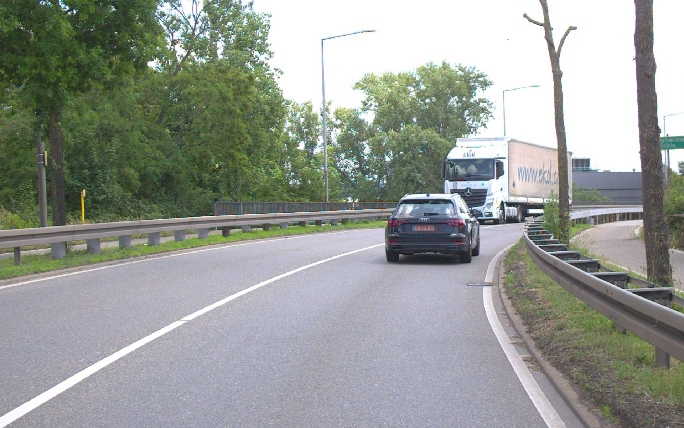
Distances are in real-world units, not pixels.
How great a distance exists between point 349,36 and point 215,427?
48396 millimetres

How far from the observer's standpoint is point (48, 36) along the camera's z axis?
79.6 feet

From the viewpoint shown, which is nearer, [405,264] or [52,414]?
[52,414]

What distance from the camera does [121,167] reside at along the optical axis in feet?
122

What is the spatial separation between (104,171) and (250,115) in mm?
6566

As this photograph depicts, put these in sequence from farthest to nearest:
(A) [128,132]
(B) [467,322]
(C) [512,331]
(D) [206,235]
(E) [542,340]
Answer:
(A) [128,132] > (D) [206,235] > (B) [467,322] > (C) [512,331] > (E) [542,340]

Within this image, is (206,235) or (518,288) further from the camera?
(206,235)

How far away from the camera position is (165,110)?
43.7m

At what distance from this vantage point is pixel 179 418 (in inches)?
327

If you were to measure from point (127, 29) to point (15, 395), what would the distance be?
17.5 m

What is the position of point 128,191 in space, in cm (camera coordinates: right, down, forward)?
(-638, -55, 3697)

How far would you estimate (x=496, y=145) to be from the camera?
57217 millimetres

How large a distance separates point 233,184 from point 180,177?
13.8ft

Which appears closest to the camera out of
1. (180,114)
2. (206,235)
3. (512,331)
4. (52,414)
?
(52,414)

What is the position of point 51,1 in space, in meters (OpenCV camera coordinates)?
(-5.56, -3.98, 23.50)

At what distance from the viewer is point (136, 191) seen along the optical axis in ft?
125

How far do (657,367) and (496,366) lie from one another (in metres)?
1.62

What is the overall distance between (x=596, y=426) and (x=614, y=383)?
1.18 m

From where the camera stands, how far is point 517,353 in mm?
11863

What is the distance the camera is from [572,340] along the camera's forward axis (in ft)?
37.5

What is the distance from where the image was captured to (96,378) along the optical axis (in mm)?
9855

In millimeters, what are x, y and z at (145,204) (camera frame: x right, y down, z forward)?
(-6335, -183, 39878)

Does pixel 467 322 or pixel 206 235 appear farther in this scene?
pixel 206 235
